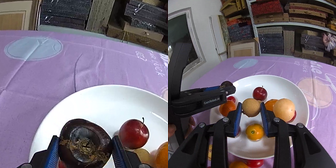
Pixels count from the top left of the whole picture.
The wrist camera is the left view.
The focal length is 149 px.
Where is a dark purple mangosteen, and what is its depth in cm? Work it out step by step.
Position in the image: (84, 146)
Edge pixels: (58, 138), (109, 158)
Size in the image = sqrt((109 - 58)**2 + (158 - 138)**2) = 55 px
True size ~ 4.2 cm
Distance = focal length * true size / size in the image = 149 * 4.2 / 55 = 11.4 cm
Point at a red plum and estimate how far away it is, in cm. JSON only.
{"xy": [134, 133], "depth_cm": 17.2}
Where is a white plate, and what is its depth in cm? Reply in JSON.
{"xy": [109, 97], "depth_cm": 23.5}
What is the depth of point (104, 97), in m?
0.231
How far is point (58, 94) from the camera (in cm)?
25.8
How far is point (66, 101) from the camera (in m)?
0.198
